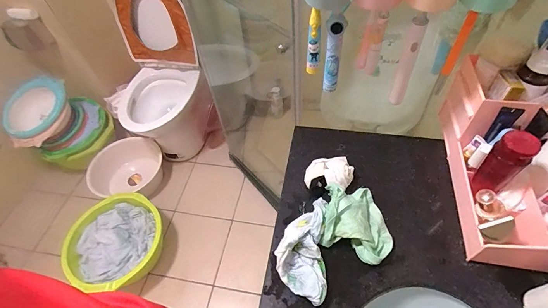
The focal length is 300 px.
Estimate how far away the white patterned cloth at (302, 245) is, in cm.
49.6
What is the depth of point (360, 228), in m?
0.488
